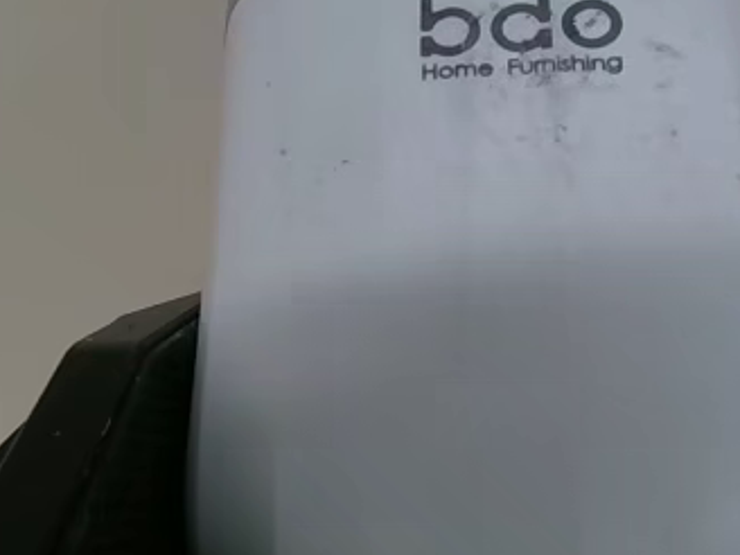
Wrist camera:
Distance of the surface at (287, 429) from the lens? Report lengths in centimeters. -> 7.5
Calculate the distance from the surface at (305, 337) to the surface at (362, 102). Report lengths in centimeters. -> 2.4
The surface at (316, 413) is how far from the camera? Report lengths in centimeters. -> 7.4
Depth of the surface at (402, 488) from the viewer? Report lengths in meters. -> 0.071
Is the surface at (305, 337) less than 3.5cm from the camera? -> No.
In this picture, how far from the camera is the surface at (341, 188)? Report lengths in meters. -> 0.081
